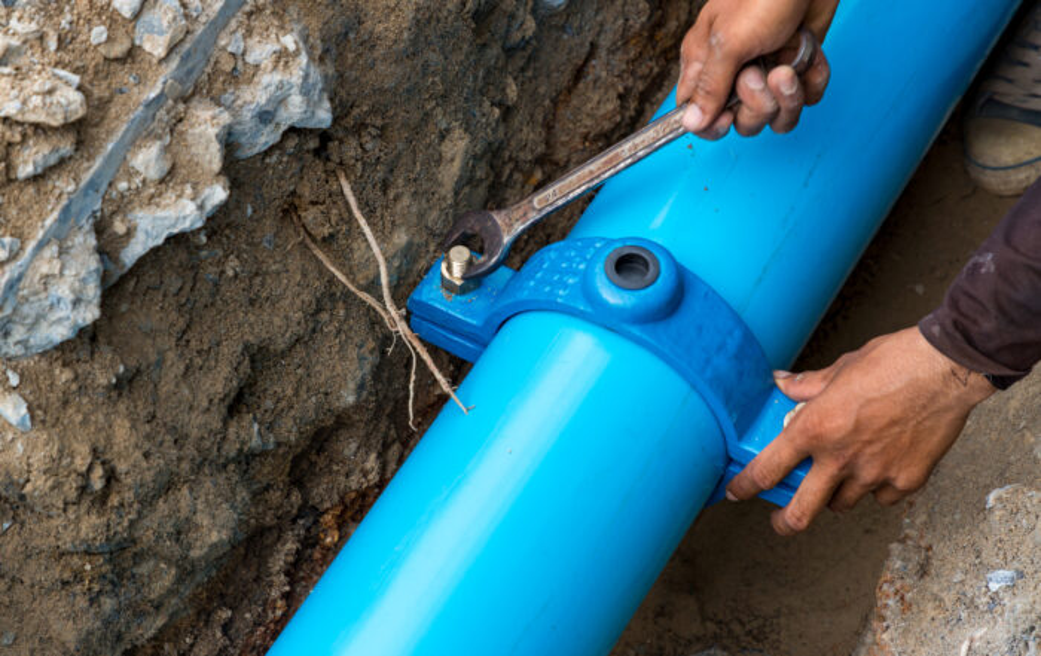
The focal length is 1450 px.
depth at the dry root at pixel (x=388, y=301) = 0.937m
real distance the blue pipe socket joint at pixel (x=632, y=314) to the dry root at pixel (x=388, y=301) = 0.173m
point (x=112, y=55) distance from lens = 0.823m
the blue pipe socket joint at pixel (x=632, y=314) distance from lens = 0.854m
